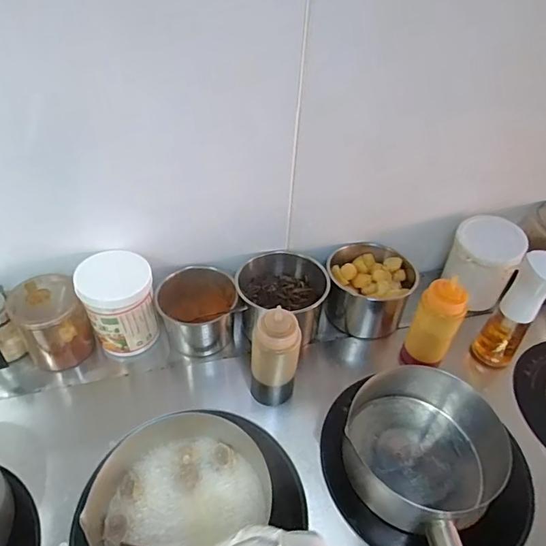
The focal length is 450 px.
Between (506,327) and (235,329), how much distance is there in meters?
0.47

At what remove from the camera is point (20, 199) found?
1.09 metres

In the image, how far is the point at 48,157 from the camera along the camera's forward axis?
3.633 feet

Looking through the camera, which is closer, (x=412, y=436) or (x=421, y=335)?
(x=412, y=436)

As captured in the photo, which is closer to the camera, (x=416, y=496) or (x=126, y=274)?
(x=416, y=496)

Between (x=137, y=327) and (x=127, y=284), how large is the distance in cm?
7.8

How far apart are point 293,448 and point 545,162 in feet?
3.90

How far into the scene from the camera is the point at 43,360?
0.73 metres

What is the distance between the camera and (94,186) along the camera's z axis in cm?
113.7

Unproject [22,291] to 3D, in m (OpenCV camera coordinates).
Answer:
(-0.397, 0.029, 0.705)

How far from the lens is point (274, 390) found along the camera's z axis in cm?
69.3

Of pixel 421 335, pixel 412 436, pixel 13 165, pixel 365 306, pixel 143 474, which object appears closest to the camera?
pixel 143 474

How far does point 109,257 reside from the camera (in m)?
0.71

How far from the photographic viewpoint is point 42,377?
777mm

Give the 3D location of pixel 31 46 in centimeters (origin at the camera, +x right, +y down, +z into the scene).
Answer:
(-53.1, -49.8, 98.0)

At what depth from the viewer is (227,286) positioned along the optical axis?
2.673 ft

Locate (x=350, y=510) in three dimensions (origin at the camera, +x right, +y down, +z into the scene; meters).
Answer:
(0.104, 0.319, 0.600)

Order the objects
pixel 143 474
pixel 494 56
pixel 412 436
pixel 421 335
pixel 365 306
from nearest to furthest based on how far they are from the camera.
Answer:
pixel 143 474 < pixel 412 436 < pixel 421 335 < pixel 365 306 < pixel 494 56

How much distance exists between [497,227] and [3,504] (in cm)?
87.7

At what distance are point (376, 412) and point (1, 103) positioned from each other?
1011 millimetres

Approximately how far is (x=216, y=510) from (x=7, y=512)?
26.6 centimetres

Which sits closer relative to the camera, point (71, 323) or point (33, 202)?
point (71, 323)

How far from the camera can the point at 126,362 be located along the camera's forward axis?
2.603 feet
